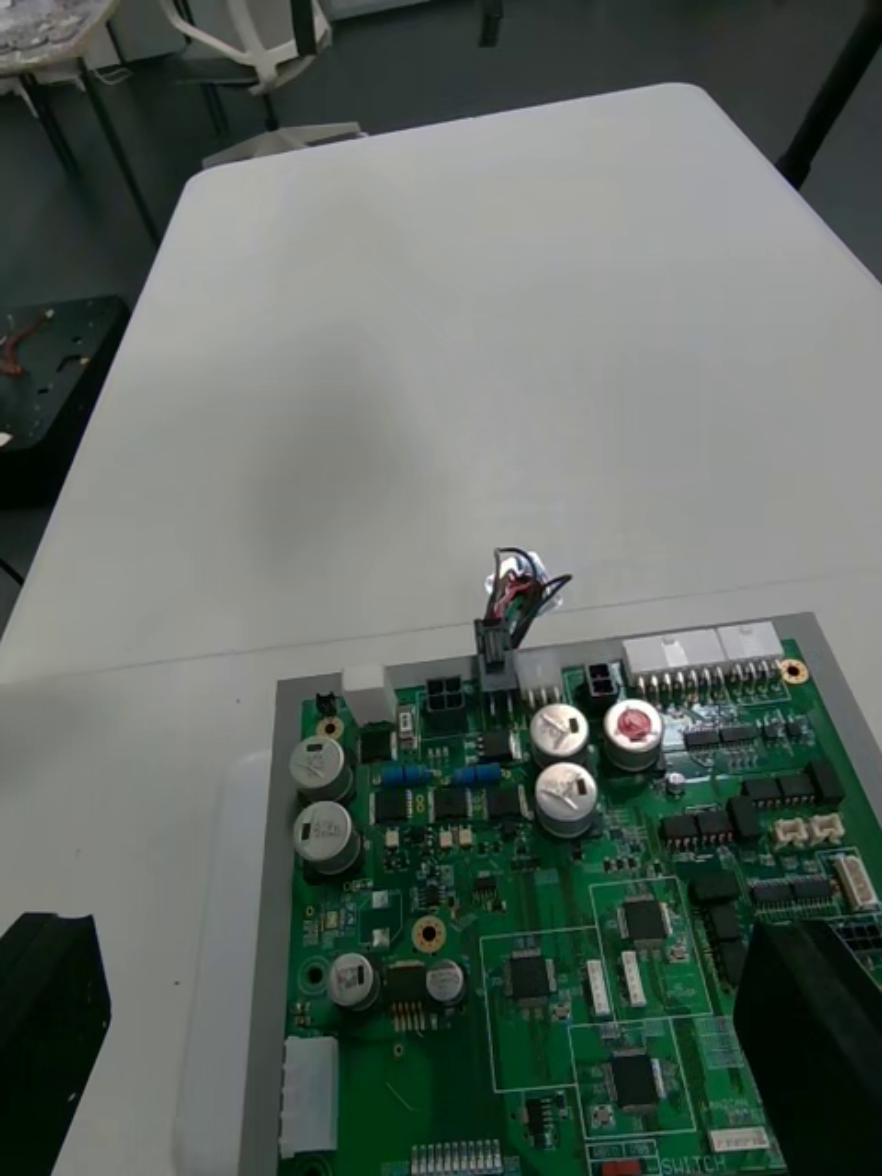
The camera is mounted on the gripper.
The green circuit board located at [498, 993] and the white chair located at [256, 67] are 307.7 cm apart.
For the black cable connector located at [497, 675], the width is 1.2 cm.
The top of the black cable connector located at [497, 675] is 15.0 cm above the table.
